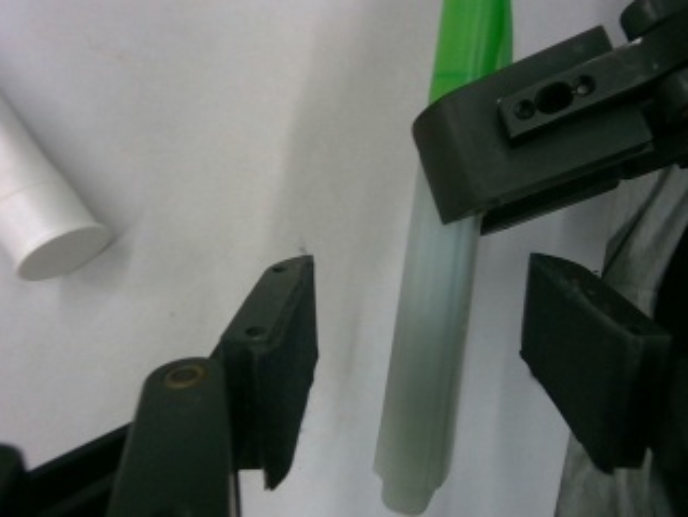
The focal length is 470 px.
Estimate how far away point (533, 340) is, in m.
0.097
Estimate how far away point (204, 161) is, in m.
0.163
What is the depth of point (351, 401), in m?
0.159
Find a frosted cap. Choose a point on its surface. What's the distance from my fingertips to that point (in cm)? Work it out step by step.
Where the fingertips would meet: at (422, 288), depth ≈ 11.4 cm
Frosted cap: at (50, 232), depth ≈ 13.2 cm
Forward = object depth − fingertip depth = 13.2 − 11.4 = 1.8 cm
Right of the fingertips ≈ -10.3 cm
Down from the fingertips ≈ -1.5 cm
Straight-line distance = √(forward² + right² + down²) = √(1.8² + (-10.3)² + (-1.5)²) = 10.6 cm
